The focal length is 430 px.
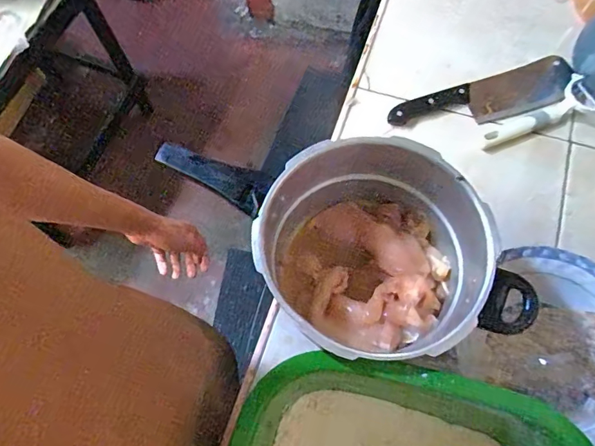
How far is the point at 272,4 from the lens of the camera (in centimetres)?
167.6

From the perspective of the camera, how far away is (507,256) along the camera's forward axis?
494 mm

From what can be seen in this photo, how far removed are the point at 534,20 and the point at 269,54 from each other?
51.81 inches

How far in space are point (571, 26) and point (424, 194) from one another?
375 mm

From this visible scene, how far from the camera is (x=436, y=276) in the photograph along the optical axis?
474mm

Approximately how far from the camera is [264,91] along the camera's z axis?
189.6cm

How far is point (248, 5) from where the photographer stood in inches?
68.23

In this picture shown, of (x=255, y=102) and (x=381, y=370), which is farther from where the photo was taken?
(x=255, y=102)

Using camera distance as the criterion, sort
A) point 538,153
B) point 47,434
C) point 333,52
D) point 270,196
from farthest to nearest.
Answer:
point 333,52
point 538,153
point 47,434
point 270,196

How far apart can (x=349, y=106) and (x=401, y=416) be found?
40.6 cm

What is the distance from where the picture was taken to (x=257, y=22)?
175.3cm

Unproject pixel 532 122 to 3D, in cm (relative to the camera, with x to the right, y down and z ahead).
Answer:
(31.4, -13.4, 57.9)

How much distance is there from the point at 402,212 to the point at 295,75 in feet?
4.634

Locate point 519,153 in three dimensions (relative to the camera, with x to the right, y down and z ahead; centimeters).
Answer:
(28.9, -9.0, 56.5)

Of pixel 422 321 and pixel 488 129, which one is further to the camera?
pixel 488 129

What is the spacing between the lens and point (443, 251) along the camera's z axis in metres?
0.499

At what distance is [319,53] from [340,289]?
4.642 feet

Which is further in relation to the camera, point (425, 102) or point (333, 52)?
point (333, 52)

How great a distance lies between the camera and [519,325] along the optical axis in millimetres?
376

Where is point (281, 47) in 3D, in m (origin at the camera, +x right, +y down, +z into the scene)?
(-0.064, -0.710, 1.753)

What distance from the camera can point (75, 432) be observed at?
0.508 meters

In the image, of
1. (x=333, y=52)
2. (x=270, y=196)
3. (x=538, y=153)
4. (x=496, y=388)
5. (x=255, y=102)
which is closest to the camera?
(x=496, y=388)

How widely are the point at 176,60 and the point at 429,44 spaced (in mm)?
1600
